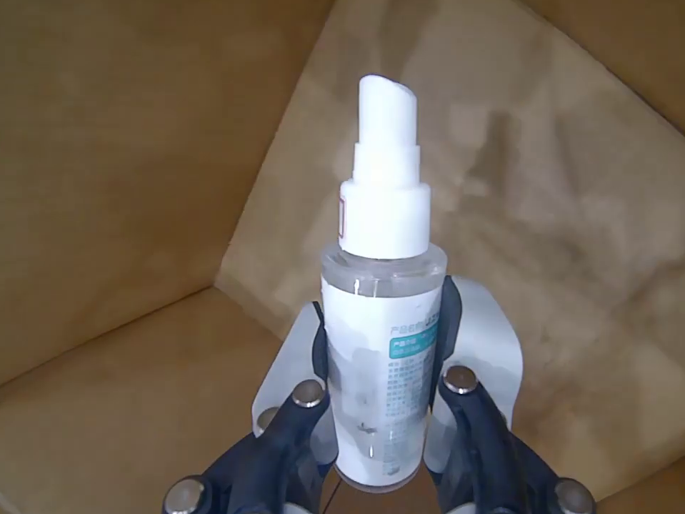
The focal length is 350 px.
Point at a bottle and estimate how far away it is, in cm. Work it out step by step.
Pixel: (384, 274)
Edge pixels: (321, 277), (440, 291)
Size in pixels = √((440 − 321)² + (291 − 277)²) = 120 px
Actual size ≈ 3.5 cm
Distance from the camera = focal length × actual size ÷ size in pixels = 350 × 3.5 ÷ 120 = 10.2 cm
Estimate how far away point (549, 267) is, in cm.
17.4
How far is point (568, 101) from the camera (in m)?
0.146
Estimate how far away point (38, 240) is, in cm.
11.2
